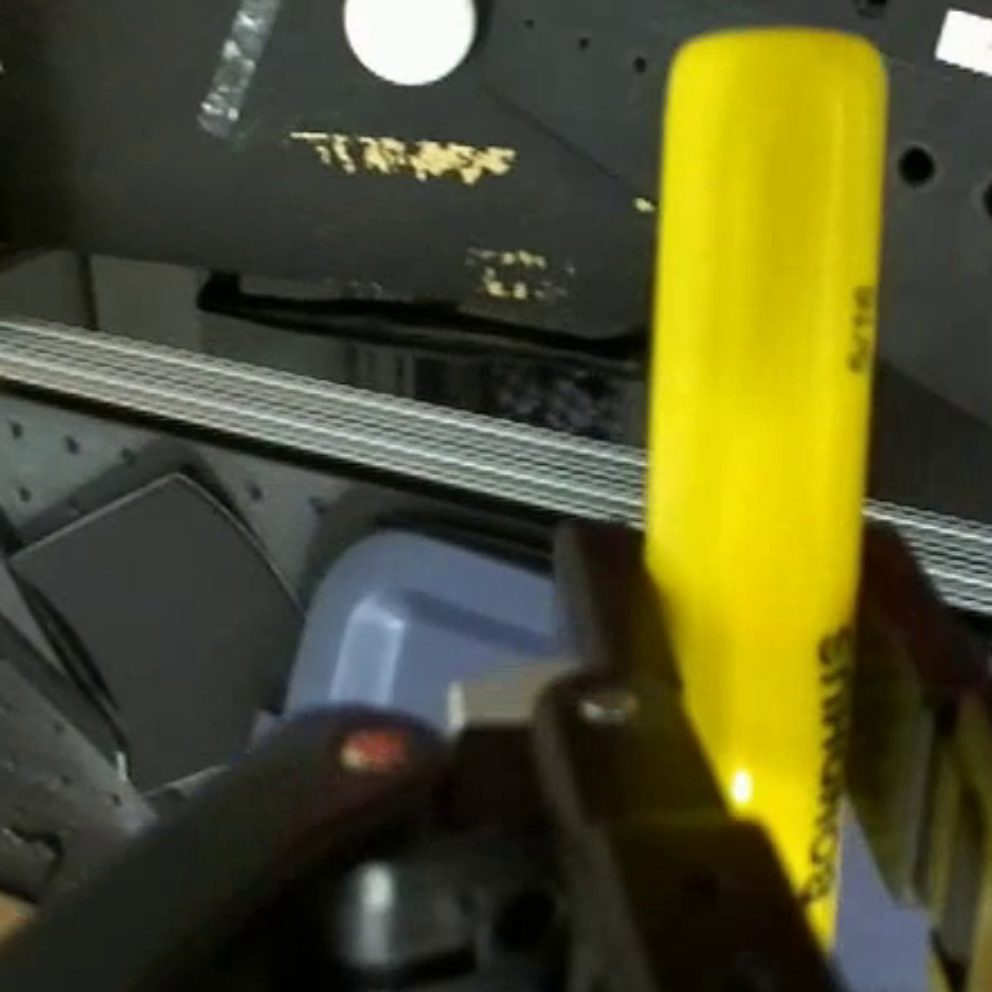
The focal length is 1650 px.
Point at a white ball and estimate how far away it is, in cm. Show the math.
Pixel: (410, 19)
Endpoints: (343, 17), (478, 17)
Apparent size = 478 - 343 = 135 px
Real size ~ 4.1 cm
Distance = focal length * real size / apparent size = 1650 * 4.1 / 135 = 50.1 cm
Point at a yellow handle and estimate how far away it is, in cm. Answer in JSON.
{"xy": [763, 358], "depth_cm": 14.5}
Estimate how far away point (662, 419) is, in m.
0.151
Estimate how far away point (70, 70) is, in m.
0.608
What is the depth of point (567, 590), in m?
0.155
